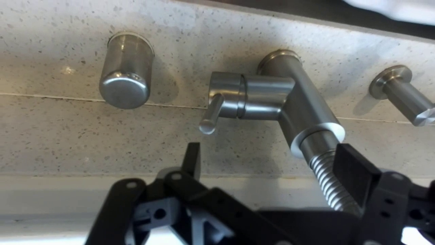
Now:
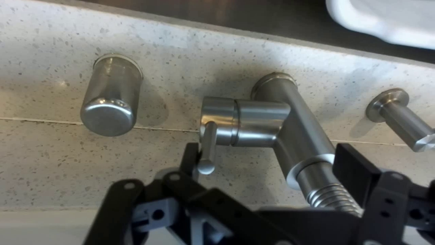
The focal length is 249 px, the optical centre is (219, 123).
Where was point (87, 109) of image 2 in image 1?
[105, 82]
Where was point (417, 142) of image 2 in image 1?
[417, 116]
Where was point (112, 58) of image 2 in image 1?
[125, 35]
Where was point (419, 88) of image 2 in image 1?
[422, 65]
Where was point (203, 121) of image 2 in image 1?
[211, 94]
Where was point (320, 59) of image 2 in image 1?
[324, 35]
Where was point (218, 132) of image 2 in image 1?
[224, 104]
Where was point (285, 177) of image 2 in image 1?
[289, 146]
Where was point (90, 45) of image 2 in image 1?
[105, 22]
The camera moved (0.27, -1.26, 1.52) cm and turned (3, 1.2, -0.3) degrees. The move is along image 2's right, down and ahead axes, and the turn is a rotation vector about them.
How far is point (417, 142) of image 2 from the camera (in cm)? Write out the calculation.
Same point in image 1: (417, 116)
Lens distortion: small
Corrected for the turn = (417, 116) rotated by (-3, -1.2, 0.3) degrees = (409, 130)
Disparity in y = 130 - 142 = -12 px
Pixels from centre = 130 - 123 = 7 px
Depth = (focal length * move down - pixels from centre * move ahead) / disparity = (249 * (-1.26) - 7 * 1.52) / (-12) = (-313.74 - 10.64) / (-12) = -324.38 / (-12) = 27.0 cm
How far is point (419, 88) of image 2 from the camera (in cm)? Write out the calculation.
Same point in image 1: (422, 65)
Lens distortion: small
Corrected for the turn = (422, 65) rotated by (-3, -1.2, 0.3) degrees = (412, 80)
Disparity in y = 80 - 88 = -8 px, too small to triangulate
Depth by eye ~ 31.8 cm
